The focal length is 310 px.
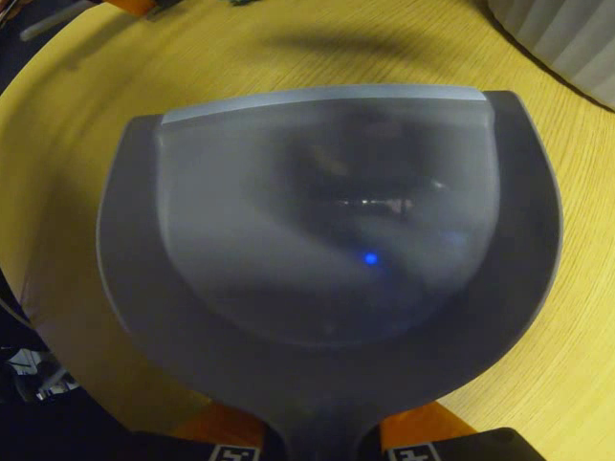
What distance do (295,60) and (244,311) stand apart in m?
0.17

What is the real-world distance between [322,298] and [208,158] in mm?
102

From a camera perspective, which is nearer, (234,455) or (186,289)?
(234,455)

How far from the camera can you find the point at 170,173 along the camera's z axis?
0.16 meters

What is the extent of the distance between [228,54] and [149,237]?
151 millimetres

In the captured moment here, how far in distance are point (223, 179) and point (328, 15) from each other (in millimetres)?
161

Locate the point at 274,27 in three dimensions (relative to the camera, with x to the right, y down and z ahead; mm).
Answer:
(-26, -170, 178)

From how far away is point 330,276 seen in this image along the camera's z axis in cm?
14.3

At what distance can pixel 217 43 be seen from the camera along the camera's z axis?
183 millimetres

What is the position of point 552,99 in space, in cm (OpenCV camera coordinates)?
(16.5, -10.3, 13.9)

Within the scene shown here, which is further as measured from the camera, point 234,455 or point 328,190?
point 328,190

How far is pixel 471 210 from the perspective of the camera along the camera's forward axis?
13.9 cm

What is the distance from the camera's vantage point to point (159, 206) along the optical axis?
15.5 cm

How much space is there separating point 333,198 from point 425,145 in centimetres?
5.8

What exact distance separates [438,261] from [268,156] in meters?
0.10

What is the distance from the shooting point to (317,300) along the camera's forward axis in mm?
141

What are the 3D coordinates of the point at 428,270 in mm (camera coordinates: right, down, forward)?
(58, 21, 138)

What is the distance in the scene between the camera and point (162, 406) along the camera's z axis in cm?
15.4

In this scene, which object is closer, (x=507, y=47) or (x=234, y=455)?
(x=234, y=455)

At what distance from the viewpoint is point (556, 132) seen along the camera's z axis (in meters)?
0.14

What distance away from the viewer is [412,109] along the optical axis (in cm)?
14.1
